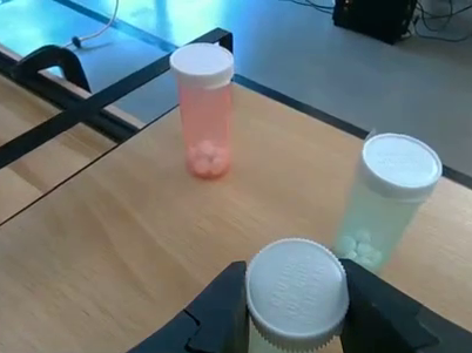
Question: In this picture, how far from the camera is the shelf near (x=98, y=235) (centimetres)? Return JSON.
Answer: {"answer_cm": 17.2}

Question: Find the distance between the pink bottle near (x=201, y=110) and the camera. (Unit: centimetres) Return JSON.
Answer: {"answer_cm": 16.5}

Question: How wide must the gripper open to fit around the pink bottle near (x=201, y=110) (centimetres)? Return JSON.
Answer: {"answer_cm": 2.3}

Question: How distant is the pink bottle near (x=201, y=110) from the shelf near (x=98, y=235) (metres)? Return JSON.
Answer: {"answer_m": 0.073}

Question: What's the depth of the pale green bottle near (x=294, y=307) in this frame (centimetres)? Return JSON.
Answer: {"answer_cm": 8.5}

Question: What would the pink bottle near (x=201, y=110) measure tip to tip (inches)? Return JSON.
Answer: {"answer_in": 2.6}

